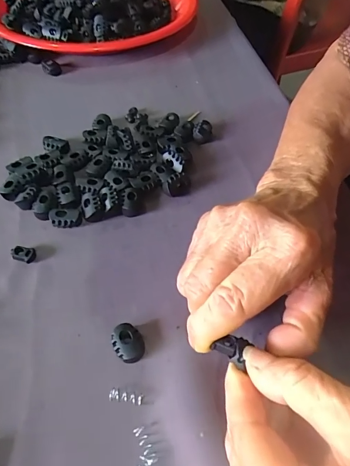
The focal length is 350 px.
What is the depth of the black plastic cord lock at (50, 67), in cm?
37.2
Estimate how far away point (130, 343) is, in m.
0.199
